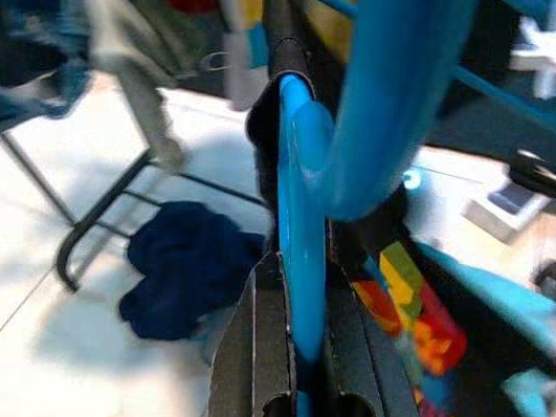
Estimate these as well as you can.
Question: Which is the more distant of the surface at (105,298) and the surface at (358,378)? Tell me briefly.
Answer: The surface at (105,298).

Question: How far does the surface at (78,368) lie from the point of view of this shot? Tell me briefly.
Answer: About 0.83 m from the camera.

Question: For this image, determine the depth of the surface at (139,221). Tell me briefly.
Answer: Around 1.04 m.

Question: Which is more close to camera, the surface at (313,234) or the surface at (57,268)? Tell me briefly.
Answer: Closer: the surface at (313,234)

Question: how far is it the surface at (139,221) to the surface at (57,268)
Answer in a sentence.
Answer: The distance is about 0.22 m.

Question: How far away does the surface at (380,345) sit from the point where this was shot? Tell me briefly.
Answer: Close to 0.07 m.

Question: Kindly provide the distance between the surface at (78,368) and the surface at (380,345). Answer in a sentence.
Answer: That's roughly 0.92 m.

